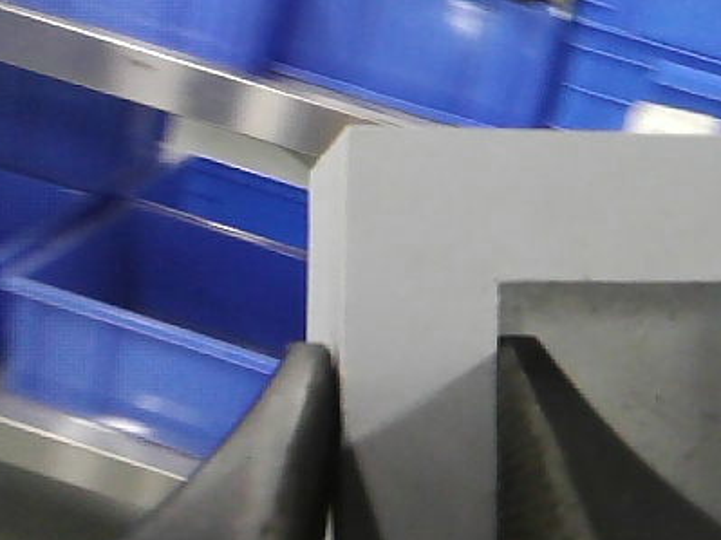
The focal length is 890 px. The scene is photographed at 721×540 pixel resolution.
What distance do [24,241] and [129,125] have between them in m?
0.29

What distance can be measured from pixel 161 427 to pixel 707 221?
110.3cm

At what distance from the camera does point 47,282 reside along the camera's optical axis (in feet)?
3.95

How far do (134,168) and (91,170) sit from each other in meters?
0.08

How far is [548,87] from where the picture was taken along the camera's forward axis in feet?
3.47

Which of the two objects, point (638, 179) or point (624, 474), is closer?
point (624, 474)

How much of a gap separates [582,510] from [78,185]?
145.0 centimetres

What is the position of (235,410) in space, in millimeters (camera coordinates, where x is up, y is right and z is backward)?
(-170, -151, -1130)

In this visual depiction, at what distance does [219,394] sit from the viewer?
112.9 centimetres

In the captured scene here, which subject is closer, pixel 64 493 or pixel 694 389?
pixel 694 389

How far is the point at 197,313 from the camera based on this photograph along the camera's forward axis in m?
1.45

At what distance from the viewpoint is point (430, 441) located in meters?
0.12

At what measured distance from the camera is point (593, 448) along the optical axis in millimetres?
94

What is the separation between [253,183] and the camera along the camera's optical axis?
1618mm

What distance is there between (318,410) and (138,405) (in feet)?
3.64

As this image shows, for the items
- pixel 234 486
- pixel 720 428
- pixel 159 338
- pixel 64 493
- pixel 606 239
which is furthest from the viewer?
pixel 64 493

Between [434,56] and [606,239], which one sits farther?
[434,56]

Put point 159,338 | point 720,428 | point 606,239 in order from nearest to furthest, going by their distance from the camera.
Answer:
point 606,239
point 720,428
point 159,338

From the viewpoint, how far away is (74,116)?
4.612 ft

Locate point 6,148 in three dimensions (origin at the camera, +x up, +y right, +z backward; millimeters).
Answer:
(194, -559, -1445)

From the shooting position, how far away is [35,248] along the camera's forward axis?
122.0 centimetres

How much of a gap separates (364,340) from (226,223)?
5.187 ft

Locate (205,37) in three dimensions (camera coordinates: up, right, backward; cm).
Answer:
(25.6, -17.1, -97.6)
